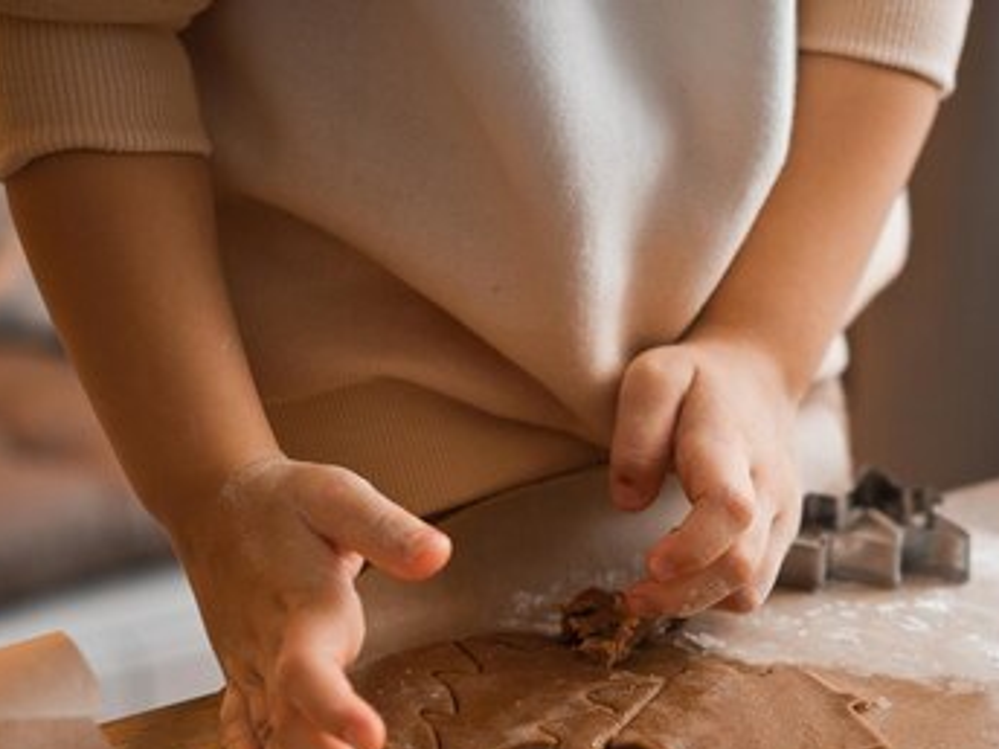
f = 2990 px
Input: What distance separates the spot at (36, 674) from the camera?
Output: About 874 mm.
Input: i need the depth for the metal cookie cutter at (875, 538)
Output: About 1033 mm.
Input: How far does the camera sit from the cut-out cookie shape at (747, 724)?
Output: About 916 mm.
Input: Depth to the spot at (518, 288), please.
Output: About 997 mm.
Input: Guess how far the spot at (573, 410) is from the lens.
Output: About 1034 mm.
Input: How far is the spot at (198, 1) from where the picture was taken?
Output: About 954 mm.
